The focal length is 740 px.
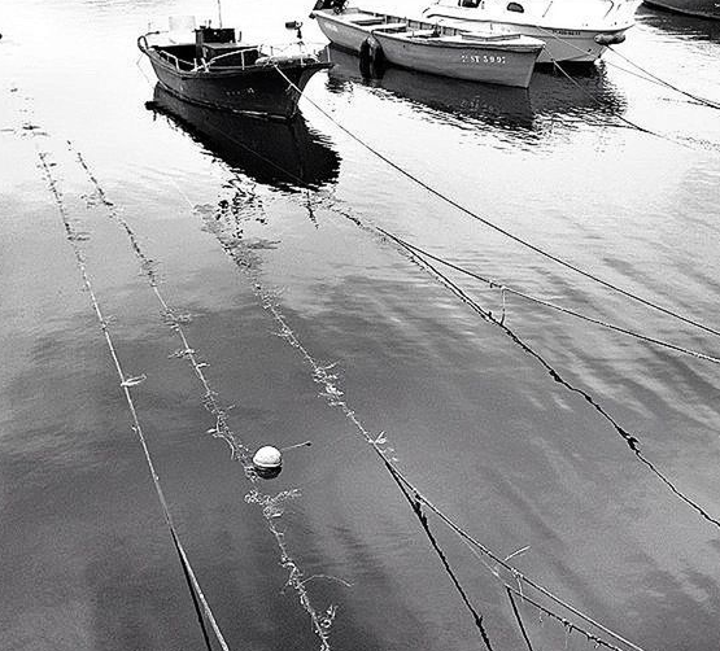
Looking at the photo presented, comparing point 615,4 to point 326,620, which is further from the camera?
point 615,4

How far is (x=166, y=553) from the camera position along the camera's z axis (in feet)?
28.5

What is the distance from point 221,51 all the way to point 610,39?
57.0ft

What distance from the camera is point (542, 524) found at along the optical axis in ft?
30.0

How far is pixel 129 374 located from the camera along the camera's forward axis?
12232mm

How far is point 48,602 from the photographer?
8.04 m

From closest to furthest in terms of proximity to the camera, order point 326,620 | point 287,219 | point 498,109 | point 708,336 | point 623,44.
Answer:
1. point 326,620
2. point 708,336
3. point 287,219
4. point 498,109
5. point 623,44

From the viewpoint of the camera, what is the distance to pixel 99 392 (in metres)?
11.8

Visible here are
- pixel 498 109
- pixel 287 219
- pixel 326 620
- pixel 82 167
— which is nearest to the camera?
pixel 326 620

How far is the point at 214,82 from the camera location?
84.2 feet

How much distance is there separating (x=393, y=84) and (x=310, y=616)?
29.4 m

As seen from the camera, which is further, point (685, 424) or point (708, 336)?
point (708, 336)

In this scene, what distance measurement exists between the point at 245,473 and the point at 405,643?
132 inches

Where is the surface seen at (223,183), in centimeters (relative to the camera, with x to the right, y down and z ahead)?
(-387, -402, 2122)

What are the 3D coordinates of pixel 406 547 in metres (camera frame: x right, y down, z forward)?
(0.56, 2.66, 8.82)

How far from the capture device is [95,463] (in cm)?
1021

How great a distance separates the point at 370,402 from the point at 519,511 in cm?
311

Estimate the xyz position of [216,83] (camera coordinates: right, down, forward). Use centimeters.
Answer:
(-492, -825, 2568)

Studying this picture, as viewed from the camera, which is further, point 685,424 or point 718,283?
point 718,283

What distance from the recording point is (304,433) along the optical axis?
35.4 ft

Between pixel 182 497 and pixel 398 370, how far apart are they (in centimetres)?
439

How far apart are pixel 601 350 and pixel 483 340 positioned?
6.64ft

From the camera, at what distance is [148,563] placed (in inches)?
337
